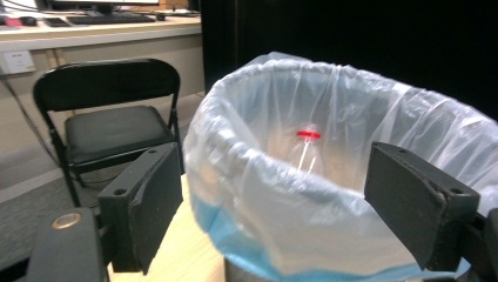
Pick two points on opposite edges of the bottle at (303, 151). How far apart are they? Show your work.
Physical size ~ 3.8 cm
Edge pixels: (289, 153), (319, 149)
Size in pixels = sqrt((319 - 289)**2 + (153 - 149)**2) = 30 px
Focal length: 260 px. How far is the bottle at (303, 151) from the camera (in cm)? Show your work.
Distance from the camera = focal length * physical size / size in pixels = 260 * 3.8 / 30 = 32.9 cm
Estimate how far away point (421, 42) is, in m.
1.01
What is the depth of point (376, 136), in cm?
30.4
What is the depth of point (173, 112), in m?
1.13
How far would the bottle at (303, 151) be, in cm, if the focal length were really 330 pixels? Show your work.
Distance from the camera = focal length * physical size / size in pixels = 330 * 3.8 / 30 = 41.8 cm
